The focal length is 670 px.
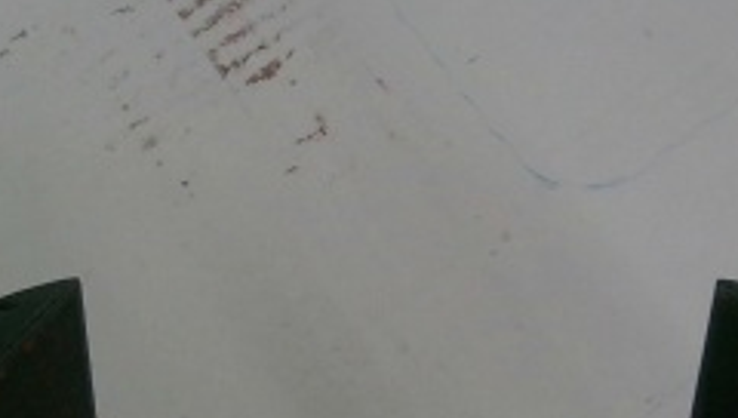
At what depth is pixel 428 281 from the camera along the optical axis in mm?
249

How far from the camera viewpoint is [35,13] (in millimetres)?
279

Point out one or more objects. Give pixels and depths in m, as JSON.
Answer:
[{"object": "white sheet", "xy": [447, 207], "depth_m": 0.259}]

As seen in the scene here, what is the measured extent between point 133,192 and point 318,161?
0.072 m

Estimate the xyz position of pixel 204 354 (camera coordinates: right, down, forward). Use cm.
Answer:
(-5.9, 5.3, 23.4)

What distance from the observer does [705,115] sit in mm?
280

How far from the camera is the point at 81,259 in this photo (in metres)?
0.244

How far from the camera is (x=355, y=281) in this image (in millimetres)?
247

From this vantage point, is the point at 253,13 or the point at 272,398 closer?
the point at 272,398

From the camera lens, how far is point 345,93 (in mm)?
274

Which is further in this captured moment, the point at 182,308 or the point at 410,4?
the point at 410,4

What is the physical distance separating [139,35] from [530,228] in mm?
176

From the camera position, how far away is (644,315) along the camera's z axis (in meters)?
0.249

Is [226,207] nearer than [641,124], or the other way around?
[226,207]

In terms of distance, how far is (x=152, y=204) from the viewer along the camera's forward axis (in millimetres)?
253

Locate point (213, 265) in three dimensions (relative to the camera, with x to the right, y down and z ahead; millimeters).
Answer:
(-58, 21, 246)

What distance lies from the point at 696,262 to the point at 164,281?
19.9cm

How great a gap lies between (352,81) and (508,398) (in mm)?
137
